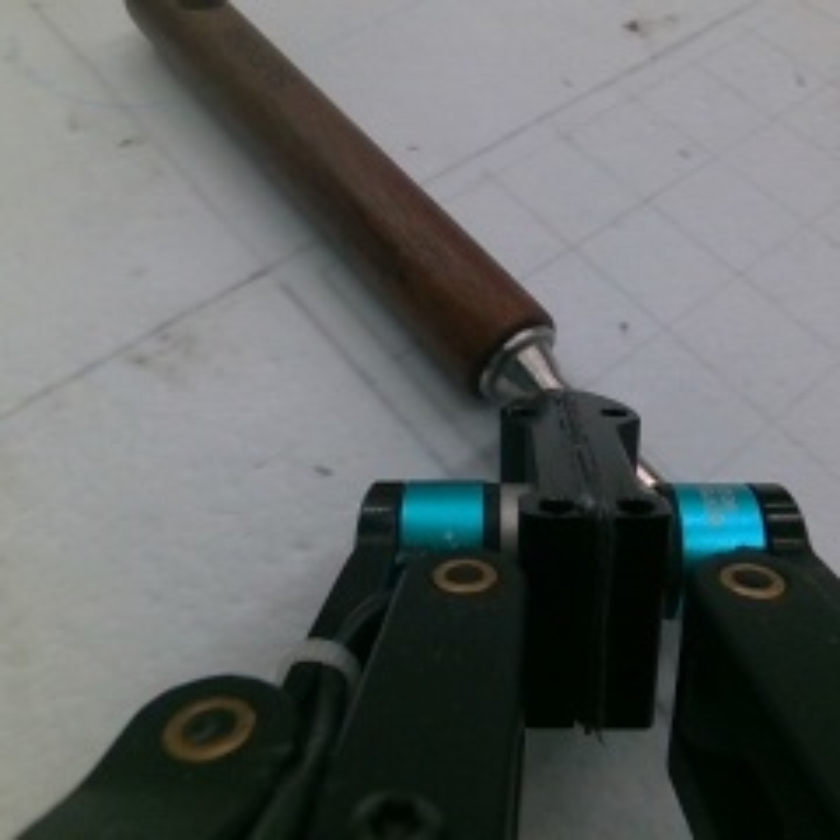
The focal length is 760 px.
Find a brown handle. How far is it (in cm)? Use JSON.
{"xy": [467, 306], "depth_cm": 9.9}
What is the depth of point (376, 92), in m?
0.16
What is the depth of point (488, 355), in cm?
9.9
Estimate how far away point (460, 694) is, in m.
0.06
